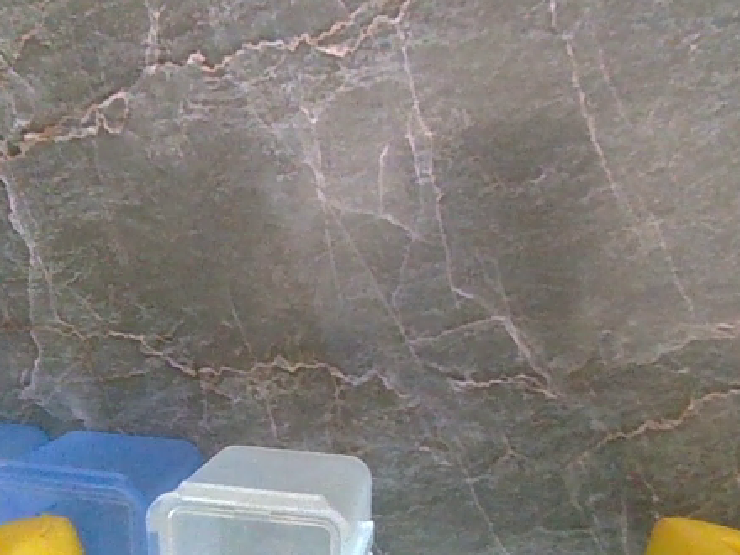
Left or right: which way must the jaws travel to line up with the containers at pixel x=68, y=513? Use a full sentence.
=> To bring the tool in line with the containers at pixel x=68, y=513, nudge it left.
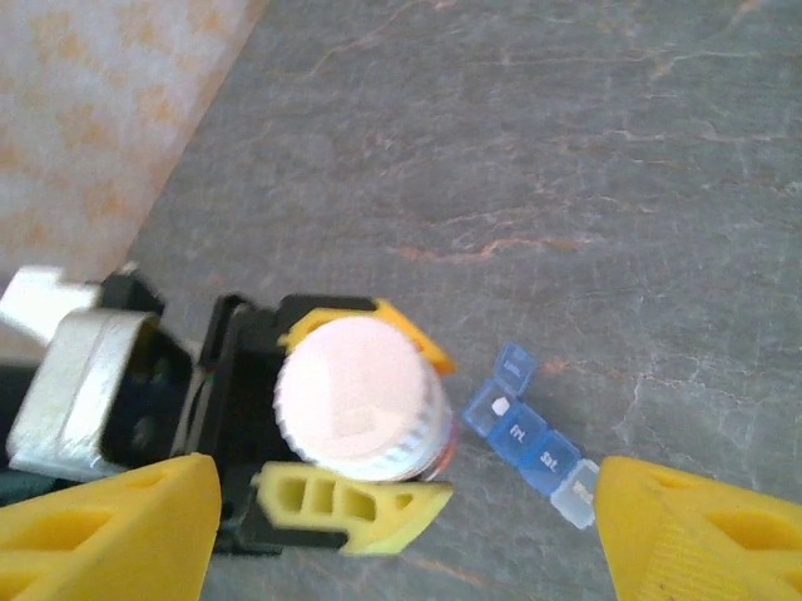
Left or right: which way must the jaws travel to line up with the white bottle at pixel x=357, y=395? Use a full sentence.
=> To bring the tool in line with the white bottle at pixel x=357, y=395, nudge it left.
